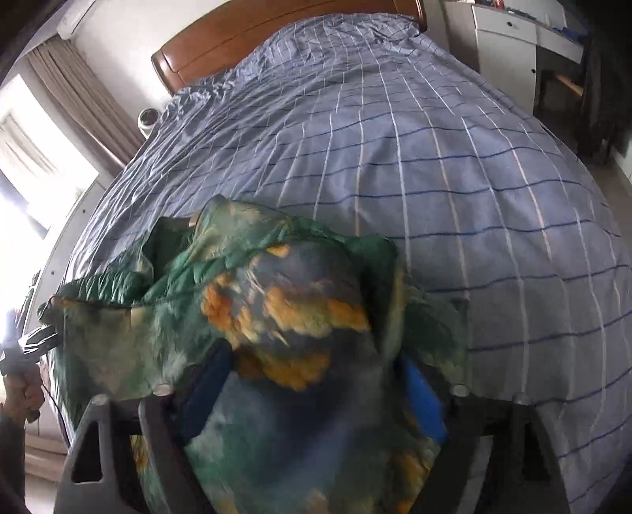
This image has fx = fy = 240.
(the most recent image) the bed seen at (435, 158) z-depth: 9.0 inches
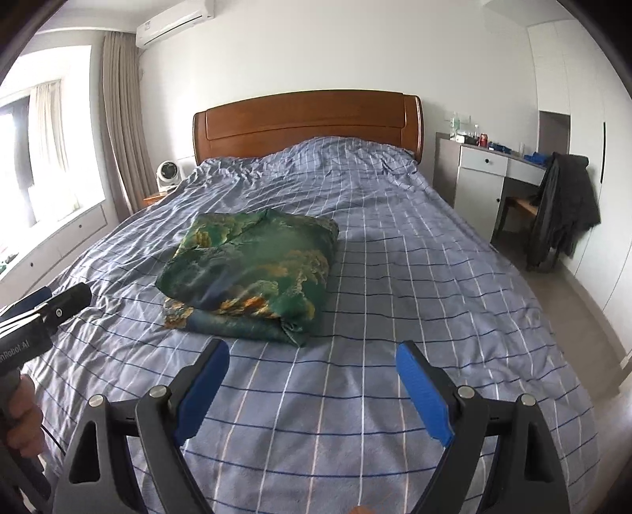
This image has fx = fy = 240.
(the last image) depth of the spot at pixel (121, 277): 20.2 inches
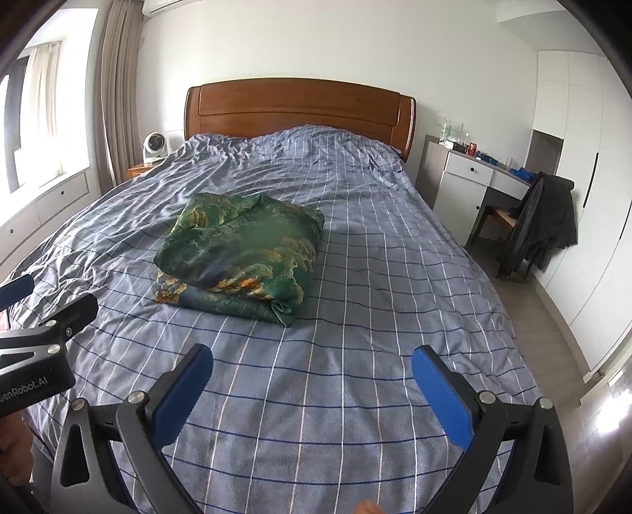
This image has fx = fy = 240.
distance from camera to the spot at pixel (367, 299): 18.0 inches
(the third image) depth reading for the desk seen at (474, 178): 54.9 inches
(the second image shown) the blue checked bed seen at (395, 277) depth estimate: 18.8 inches
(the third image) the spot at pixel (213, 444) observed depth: 8.5 inches
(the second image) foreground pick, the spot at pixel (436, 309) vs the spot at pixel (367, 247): the spot at pixel (436, 309)
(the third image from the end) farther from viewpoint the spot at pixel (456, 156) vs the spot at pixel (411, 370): the spot at pixel (456, 156)
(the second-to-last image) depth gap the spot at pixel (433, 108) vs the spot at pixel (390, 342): 44.3 inches
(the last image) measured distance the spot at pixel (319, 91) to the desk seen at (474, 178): 52.0 inches
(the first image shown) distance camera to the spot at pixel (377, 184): 9.4 inches
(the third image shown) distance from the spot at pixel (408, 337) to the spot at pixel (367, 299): 4.4 inches
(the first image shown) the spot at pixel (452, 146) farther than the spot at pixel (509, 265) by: 2.8 inches
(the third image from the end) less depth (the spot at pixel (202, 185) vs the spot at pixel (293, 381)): the spot at pixel (293, 381)
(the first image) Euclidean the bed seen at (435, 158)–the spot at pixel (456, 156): 1.1 inches
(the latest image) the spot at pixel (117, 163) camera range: 63.8 inches
